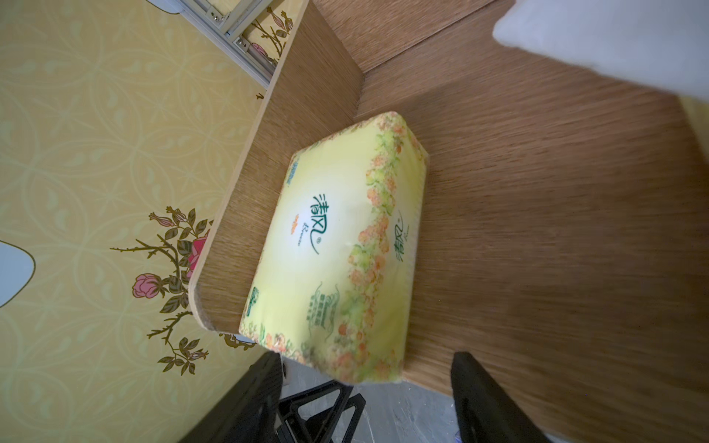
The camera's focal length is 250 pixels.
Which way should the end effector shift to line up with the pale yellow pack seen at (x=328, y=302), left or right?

Left.

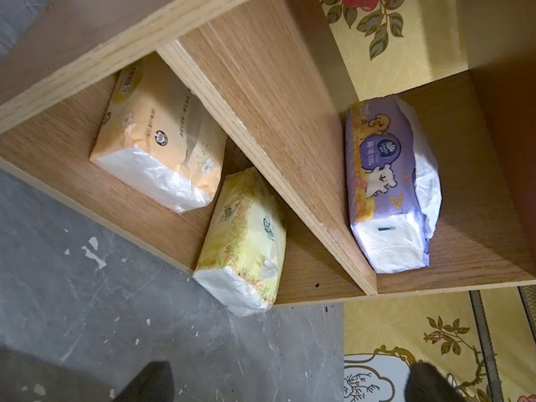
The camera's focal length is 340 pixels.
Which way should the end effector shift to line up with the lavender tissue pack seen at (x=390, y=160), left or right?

Right.

